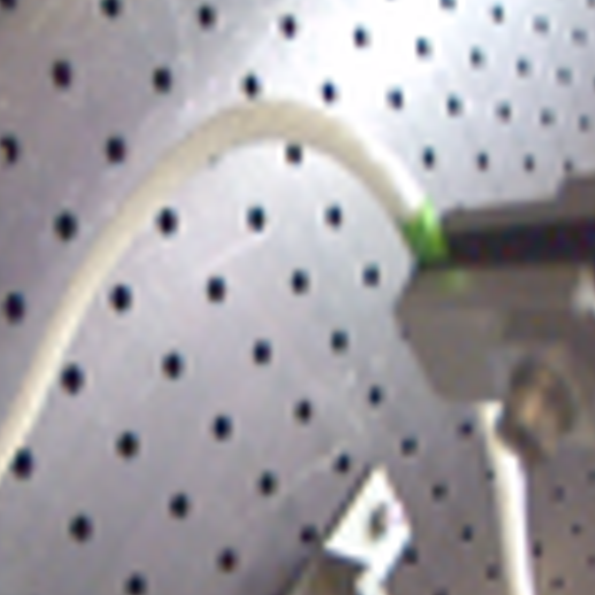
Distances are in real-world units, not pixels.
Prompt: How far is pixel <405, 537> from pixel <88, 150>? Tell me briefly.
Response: The distance from pixel <405, 537> to pixel <88, 150> is 6.8 inches.

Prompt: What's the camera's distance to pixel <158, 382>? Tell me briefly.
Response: Measured from the camera, pixel <158, 382> is 10.1 inches away.

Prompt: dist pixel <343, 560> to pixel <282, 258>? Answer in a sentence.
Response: In the real scene, pixel <343, 560> and pixel <282, 258> are separated by 3.3 inches, point to point.

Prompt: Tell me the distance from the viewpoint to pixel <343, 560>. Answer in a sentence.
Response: The estimated depth of pixel <343, 560> from the camera is 11.2 inches.

